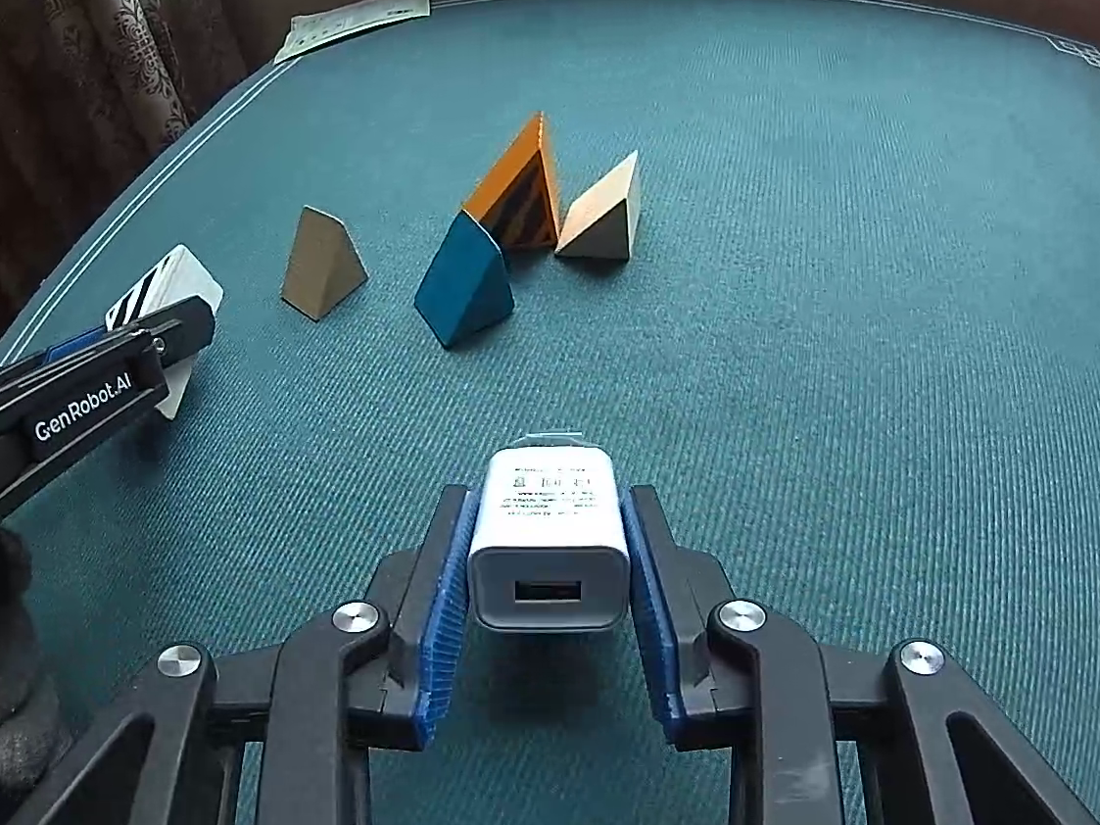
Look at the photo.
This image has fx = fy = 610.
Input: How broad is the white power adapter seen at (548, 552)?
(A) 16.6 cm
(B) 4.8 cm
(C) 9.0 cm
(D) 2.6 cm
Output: D
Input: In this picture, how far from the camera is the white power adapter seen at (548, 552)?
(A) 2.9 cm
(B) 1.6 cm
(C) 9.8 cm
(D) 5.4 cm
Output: C
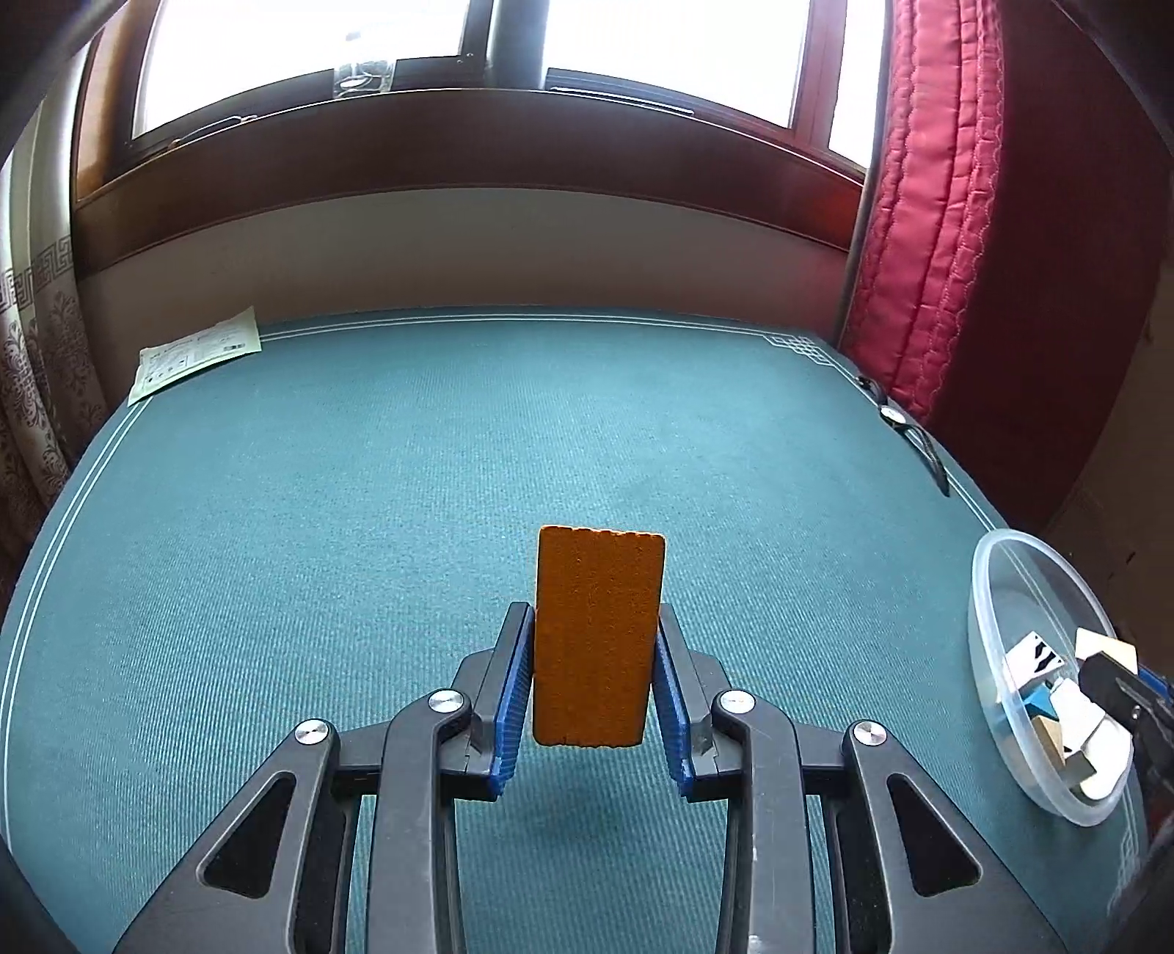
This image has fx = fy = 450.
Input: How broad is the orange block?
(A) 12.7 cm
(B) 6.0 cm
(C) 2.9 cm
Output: C
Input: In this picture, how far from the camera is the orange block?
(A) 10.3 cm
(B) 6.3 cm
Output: A
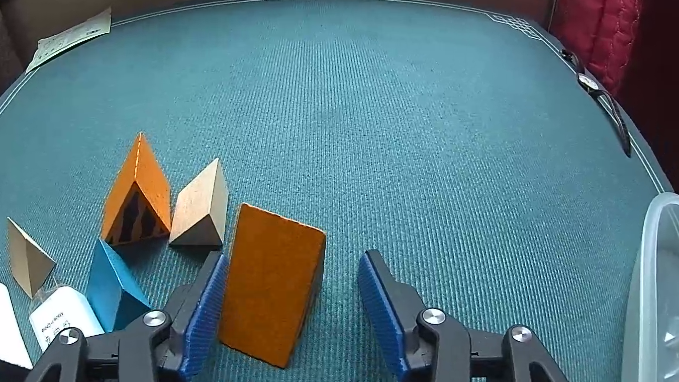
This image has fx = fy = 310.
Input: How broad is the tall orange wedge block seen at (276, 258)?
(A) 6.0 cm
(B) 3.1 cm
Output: B
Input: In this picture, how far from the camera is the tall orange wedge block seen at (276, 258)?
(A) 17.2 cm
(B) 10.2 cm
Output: B
